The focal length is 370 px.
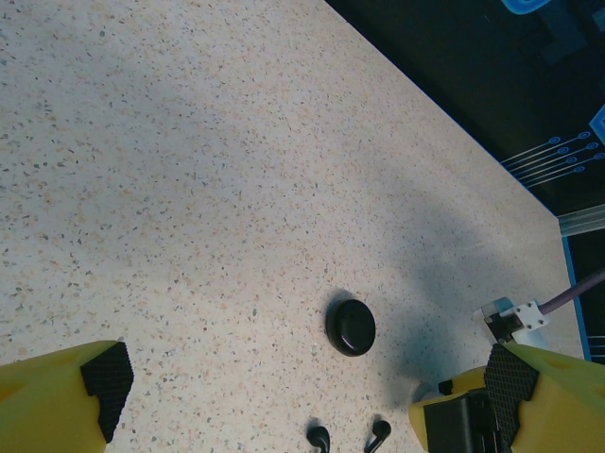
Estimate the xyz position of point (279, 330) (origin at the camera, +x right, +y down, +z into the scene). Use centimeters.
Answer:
(-1.8, 8.2, 28.9)

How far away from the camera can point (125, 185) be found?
24.7 cm

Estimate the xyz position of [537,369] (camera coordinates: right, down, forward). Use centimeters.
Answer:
(4.7, 2.9, 7.3)

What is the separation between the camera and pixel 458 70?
56.0 centimetres

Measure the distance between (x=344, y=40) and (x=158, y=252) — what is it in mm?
371

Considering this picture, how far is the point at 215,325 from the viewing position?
10.16 inches

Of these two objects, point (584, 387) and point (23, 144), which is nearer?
point (584, 387)

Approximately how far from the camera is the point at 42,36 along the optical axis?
0.24m

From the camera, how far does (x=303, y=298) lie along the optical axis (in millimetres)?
314

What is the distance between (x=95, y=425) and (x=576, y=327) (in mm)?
853

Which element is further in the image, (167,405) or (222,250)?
(222,250)

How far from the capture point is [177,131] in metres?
0.28

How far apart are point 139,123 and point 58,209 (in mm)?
85

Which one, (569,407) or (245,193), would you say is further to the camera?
(245,193)

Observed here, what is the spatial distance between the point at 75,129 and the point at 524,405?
0.27 metres

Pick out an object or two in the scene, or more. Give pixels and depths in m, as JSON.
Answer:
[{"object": "small black round case", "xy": [349, 327], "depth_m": 0.311}]

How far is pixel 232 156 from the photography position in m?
0.31

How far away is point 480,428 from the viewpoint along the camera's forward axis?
267 millimetres
